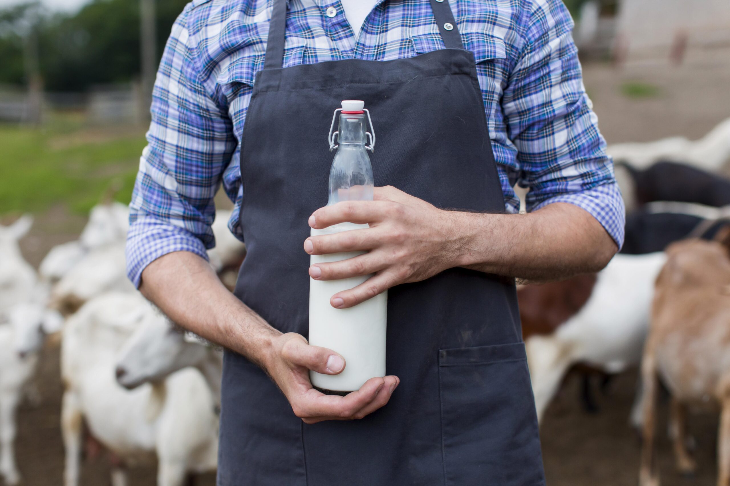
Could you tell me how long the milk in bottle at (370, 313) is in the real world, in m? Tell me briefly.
The span of the milk in bottle at (370, 313) along its longest direction is 0.320 m.
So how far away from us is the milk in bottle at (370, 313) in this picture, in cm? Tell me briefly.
From the viewpoint of this photo, the milk in bottle at (370, 313) is 107.7 cm away.
